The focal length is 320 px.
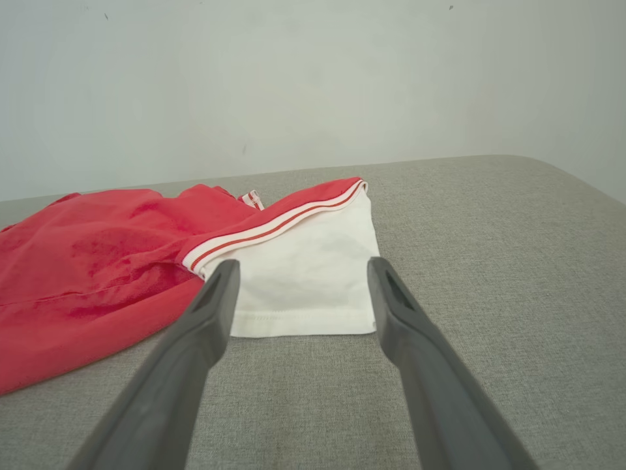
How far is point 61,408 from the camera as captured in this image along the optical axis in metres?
0.189

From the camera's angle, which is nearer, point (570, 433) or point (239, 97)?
point (570, 433)

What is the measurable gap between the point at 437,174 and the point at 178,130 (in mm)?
493

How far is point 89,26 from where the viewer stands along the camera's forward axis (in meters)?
0.561

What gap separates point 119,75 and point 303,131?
34.7 centimetres

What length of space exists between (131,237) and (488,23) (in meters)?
0.634

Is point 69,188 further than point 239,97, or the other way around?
point 69,188

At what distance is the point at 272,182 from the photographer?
0.448 m

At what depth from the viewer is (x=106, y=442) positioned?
0.170 ft

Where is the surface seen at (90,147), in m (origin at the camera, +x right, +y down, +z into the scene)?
(-0.449, -0.178, 0.658)

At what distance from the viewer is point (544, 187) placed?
0.375m

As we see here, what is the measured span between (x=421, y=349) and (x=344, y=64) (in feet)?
1.984

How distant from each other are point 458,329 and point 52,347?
0.270 metres

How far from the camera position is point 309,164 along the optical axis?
2.195 ft

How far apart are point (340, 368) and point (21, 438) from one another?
19.8 cm

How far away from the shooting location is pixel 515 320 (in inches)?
8.29

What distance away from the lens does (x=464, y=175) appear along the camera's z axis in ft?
1.369

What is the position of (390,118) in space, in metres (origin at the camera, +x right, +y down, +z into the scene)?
(0.147, -0.219, 0.622)

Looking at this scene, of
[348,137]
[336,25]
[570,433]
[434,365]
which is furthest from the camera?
[348,137]

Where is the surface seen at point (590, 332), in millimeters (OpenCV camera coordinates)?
(181, 63, 198)

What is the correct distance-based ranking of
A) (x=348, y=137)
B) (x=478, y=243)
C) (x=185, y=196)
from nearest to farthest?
(x=478, y=243) → (x=185, y=196) → (x=348, y=137)

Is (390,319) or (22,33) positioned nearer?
(390,319)

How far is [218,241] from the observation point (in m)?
0.232
